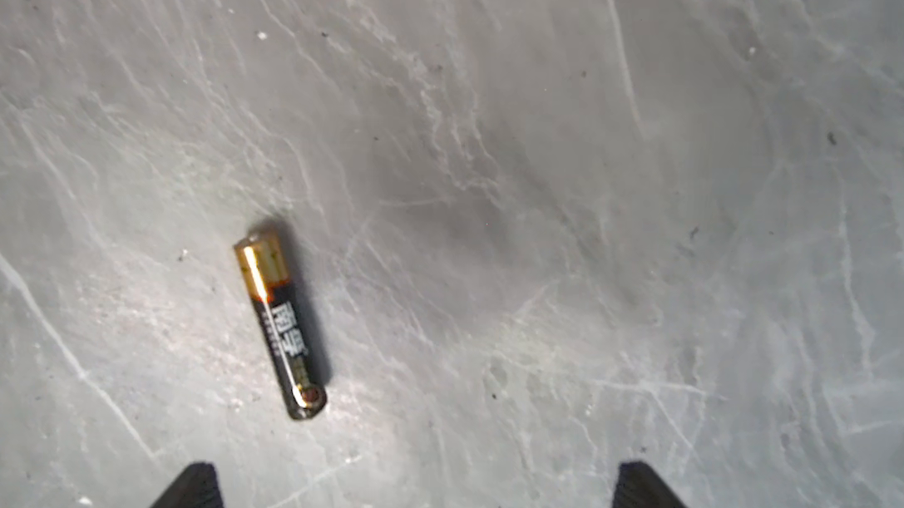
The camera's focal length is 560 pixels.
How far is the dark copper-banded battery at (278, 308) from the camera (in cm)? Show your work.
Real size ≈ 4.4 cm
Opposite edges: (253, 233), (313, 415)
Size in the image = sqrt((313 - 253)^2 + (415 - 233)^2) = 192 px
Distance from the camera = focal length * real size / size in the image = 560 * 4.4 / 192 = 12.8 cm
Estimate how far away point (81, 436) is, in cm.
14.3
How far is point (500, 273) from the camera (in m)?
0.141
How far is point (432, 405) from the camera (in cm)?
14.7
